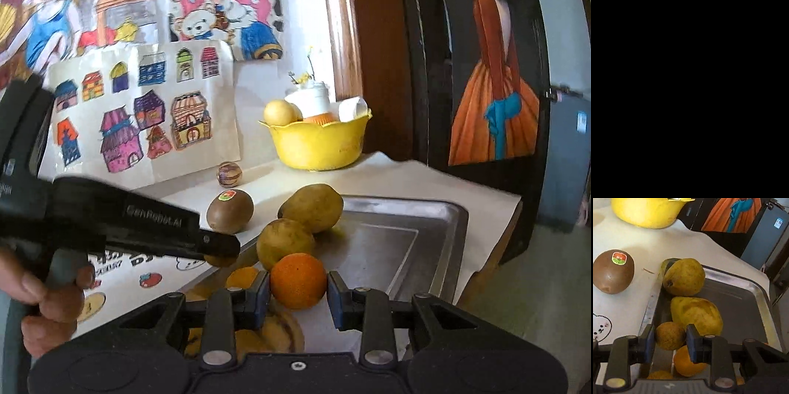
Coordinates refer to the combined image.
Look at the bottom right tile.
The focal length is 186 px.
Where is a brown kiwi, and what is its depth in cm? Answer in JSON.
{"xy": [612, 271], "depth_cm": 20.7}
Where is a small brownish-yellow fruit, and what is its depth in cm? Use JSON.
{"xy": [669, 335], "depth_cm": 12.9}
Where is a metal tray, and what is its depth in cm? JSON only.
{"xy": [748, 308], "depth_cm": 29.5}
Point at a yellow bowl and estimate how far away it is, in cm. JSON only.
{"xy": [643, 207], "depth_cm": 36.1}
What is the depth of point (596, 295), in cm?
22.2
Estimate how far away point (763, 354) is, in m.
0.079
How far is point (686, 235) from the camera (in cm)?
47.9
